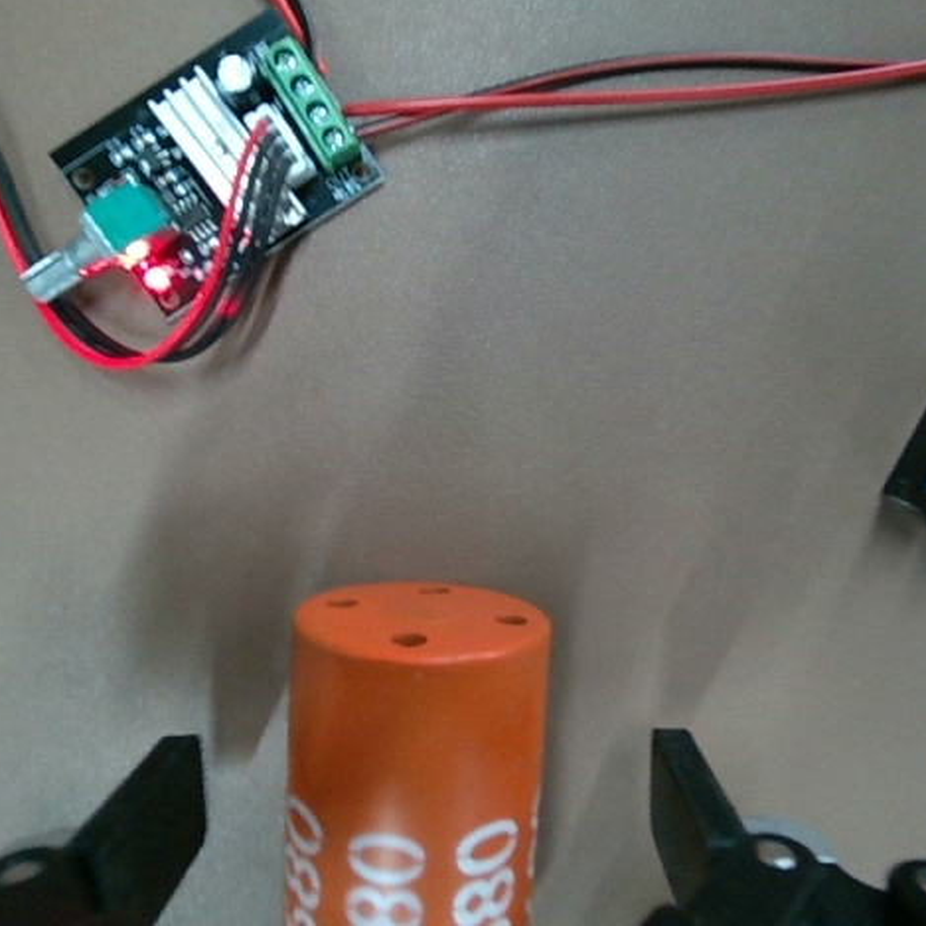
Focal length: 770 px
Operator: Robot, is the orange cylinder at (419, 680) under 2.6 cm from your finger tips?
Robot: no
